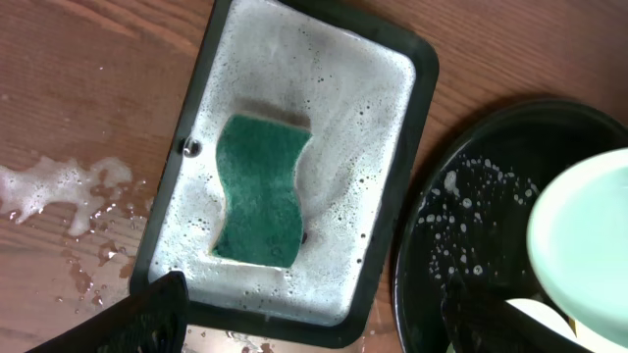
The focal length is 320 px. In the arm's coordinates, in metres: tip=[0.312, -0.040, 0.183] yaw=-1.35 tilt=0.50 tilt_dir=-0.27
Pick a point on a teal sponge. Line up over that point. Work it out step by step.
Teal sponge: at (261, 191)
Spot straight below the gripper: (263, 215)
Offset right in the image ≈ -0.002 m
Offset up in the image ≈ 0.019 m
Image right, in the arm's axes = (cos(yaw), sin(yaw)) = (cos(-1.35), sin(-1.35)) = (0.219, -0.976)
Image up, in the arm's axes = (-sin(yaw), cos(yaw)) = (0.976, 0.219)
Move = offset right × image right + offset up × image up = -0.002 × (0.219, -0.976) + 0.019 × (0.976, 0.219) = (0.018, 0.006) m
Goal = tip + move = (0.312, -0.040) + (0.018, 0.006) = (0.330, -0.034) m
Distance to move = √(0.018² + 0.006²) = 0.019 m
Lined up already (within 0.02 m)? 0.019 < 0.02, so yes
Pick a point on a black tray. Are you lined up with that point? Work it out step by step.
Black tray: at (461, 226)
Spot straight below the gripper: (263, 215)
Offset right in the image ≈ 0.201 m
Offset up in the image ≈ -0.017 m
Image right, in the arm's axes = (cos(yaw), sin(yaw)) = (cos(-1.35), sin(-1.35)) = (0.219, -0.976)
Image up, in the arm's axes = (-sin(yaw), cos(yaw)) = (0.976, 0.219)
Move = offset right × image right + offset up × image up = 0.201 × (0.219, -0.976) + (-0.017) × (0.976, 0.219) = (0.027, -0.200) m
Goal = tip + move = (0.312, -0.040) + (0.027, -0.200) = (0.339, -0.240) m
Distance to move = √(0.027² + (-0.200)²) = 0.202 m
Lined up (within 0.02 m)? 0.202 ≥ 0.02, so no
